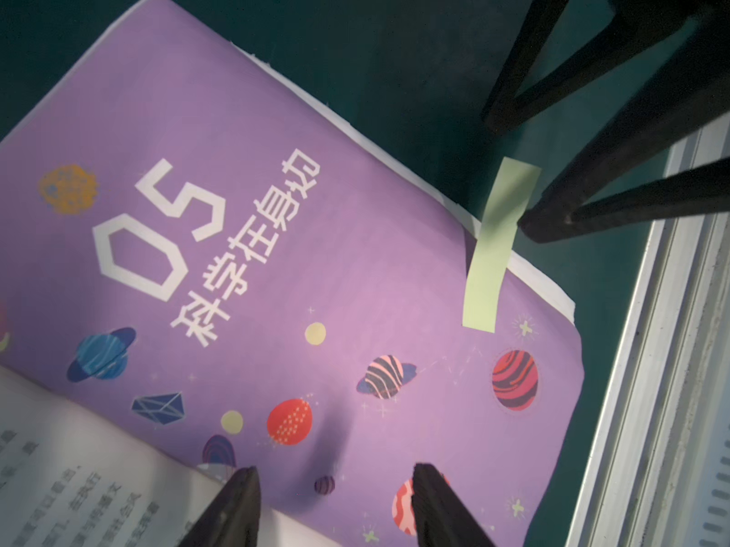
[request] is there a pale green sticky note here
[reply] Yes.
